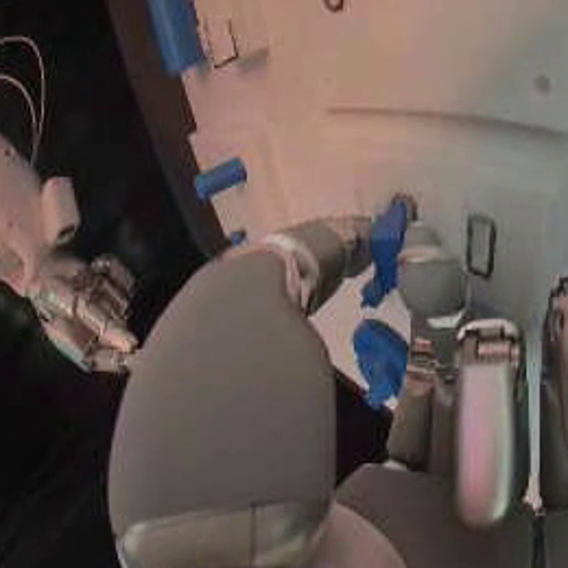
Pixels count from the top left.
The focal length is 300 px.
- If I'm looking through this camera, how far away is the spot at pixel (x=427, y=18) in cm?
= 7
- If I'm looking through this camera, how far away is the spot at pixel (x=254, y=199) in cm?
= 23
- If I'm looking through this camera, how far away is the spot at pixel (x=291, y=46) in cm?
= 14
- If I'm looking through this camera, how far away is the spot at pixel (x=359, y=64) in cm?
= 10
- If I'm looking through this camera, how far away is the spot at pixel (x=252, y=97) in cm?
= 19
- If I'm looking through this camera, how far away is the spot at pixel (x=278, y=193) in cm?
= 21
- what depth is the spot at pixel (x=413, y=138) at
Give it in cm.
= 10
